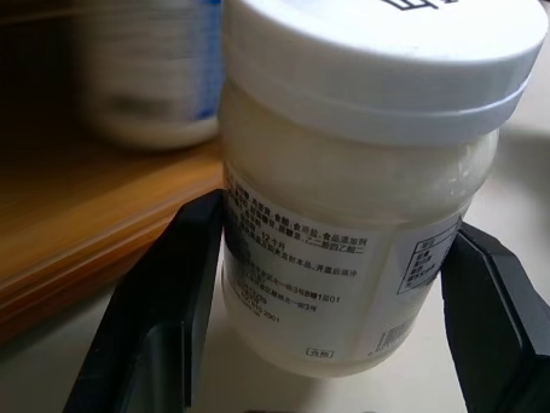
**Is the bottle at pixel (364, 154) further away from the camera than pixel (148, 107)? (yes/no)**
no

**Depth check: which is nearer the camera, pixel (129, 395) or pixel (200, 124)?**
pixel (129, 395)

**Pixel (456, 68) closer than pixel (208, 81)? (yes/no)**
yes

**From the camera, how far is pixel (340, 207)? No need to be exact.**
8 cm from the camera.

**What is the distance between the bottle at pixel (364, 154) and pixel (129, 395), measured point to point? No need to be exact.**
That's roughly 5 cm.

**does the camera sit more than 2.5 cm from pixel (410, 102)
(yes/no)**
yes

